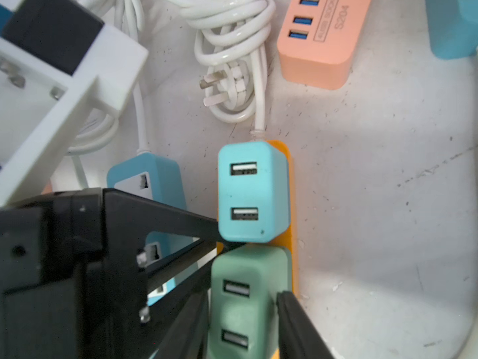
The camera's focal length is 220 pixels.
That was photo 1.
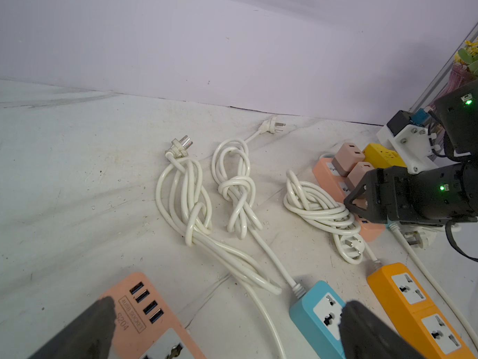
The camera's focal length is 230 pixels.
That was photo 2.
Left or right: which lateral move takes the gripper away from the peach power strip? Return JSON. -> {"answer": "right"}
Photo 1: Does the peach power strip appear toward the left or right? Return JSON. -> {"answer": "right"}
